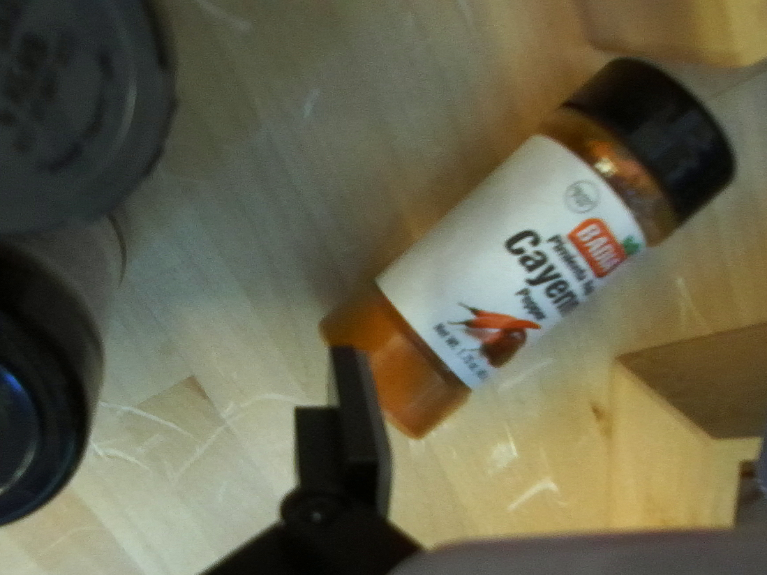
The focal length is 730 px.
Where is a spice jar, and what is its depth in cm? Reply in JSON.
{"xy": [622, 166], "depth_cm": 17.7}
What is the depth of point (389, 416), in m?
0.200
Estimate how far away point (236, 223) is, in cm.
21.5
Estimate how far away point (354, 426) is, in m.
0.134
